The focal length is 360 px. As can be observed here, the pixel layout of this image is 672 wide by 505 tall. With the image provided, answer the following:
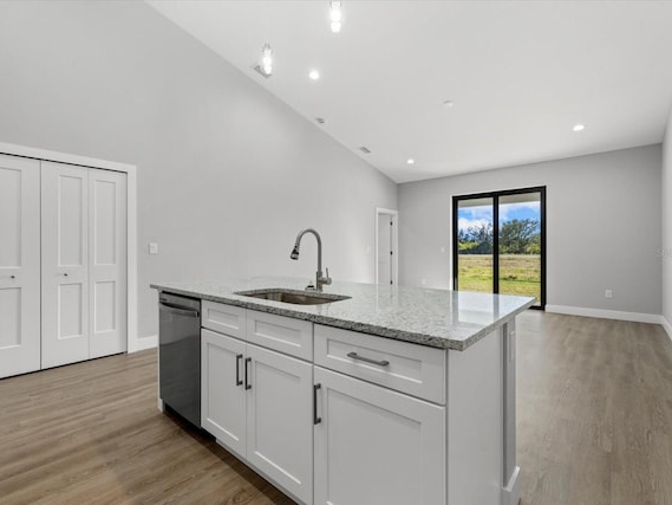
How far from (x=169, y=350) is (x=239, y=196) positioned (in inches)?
115

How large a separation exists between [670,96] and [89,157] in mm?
6255

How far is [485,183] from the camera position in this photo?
6861 millimetres

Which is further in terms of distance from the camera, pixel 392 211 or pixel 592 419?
pixel 392 211

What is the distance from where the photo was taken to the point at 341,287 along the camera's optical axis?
7.29ft

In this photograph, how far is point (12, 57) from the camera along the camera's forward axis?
9.83ft

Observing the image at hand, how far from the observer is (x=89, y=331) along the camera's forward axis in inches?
137

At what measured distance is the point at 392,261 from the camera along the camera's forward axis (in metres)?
8.05

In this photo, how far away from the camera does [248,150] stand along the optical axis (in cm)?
492

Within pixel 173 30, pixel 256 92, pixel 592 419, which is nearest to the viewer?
pixel 592 419

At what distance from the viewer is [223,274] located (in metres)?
4.63

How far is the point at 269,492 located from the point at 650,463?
1.91 meters

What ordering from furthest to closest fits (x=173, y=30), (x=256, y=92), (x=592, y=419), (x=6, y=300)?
(x=256, y=92) → (x=173, y=30) → (x=6, y=300) → (x=592, y=419)

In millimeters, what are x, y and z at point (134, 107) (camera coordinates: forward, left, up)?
(3748, 2144, 1541)

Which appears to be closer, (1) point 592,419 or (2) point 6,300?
(1) point 592,419

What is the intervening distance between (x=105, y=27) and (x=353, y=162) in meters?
4.28

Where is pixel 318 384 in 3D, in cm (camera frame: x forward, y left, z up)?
(133, 7, -49)

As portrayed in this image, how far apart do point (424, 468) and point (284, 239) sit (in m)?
4.62

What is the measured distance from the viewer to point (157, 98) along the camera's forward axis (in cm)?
394

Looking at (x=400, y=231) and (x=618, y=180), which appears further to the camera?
(x=400, y=231)

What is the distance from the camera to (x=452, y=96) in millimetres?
4499

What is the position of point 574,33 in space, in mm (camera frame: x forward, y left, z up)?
(3314, -2137, 1962)

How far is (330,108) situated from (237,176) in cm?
176
